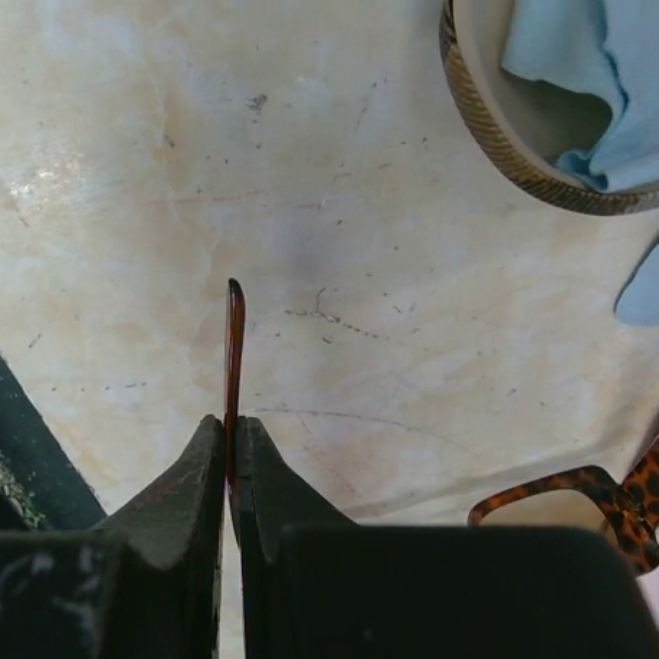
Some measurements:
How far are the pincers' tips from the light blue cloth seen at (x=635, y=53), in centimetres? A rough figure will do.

11

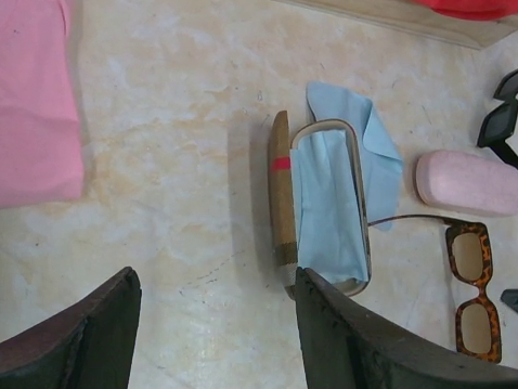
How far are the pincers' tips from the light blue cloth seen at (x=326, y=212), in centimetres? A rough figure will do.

25

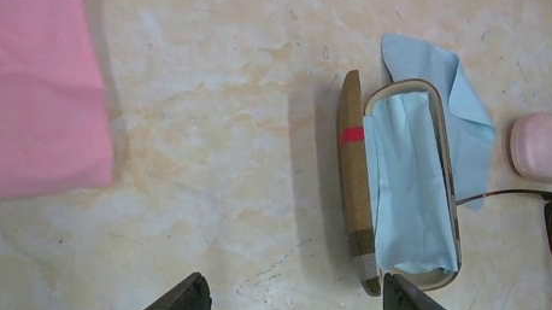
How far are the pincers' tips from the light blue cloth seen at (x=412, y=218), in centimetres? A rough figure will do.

22

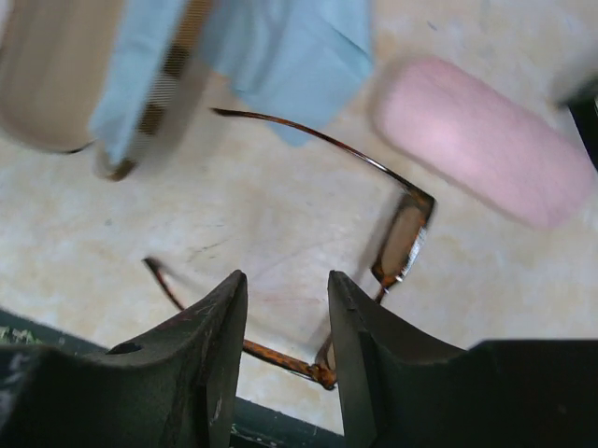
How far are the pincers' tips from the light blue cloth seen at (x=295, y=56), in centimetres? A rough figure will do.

17

